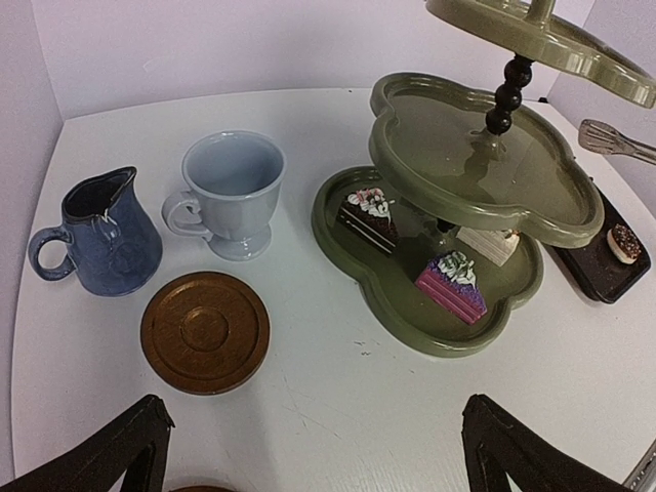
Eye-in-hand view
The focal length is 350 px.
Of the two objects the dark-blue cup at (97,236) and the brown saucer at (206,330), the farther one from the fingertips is the dark-blue cup.
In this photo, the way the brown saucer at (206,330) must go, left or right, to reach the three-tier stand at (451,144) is right.
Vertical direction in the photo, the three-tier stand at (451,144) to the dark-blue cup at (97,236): down.
